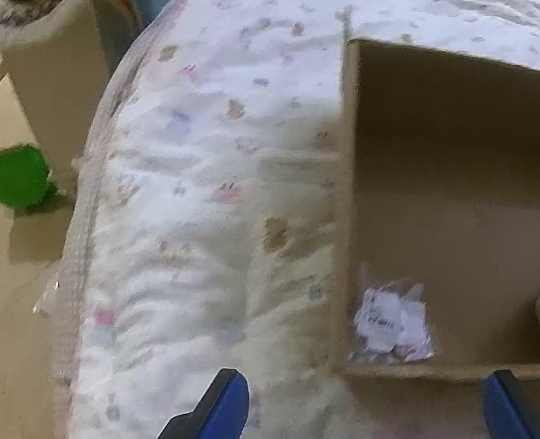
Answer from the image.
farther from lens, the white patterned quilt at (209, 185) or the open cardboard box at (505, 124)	The white patterned quilt.
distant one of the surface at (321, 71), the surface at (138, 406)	The surface at (321, 71).
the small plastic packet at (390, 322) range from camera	24.9 cm.
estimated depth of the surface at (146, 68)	41.6 cm.
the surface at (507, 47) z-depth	53.5 cm.
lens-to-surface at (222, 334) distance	27.3 cm.
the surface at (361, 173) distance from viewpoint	30.4 cm.
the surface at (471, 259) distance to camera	27.3 cm.
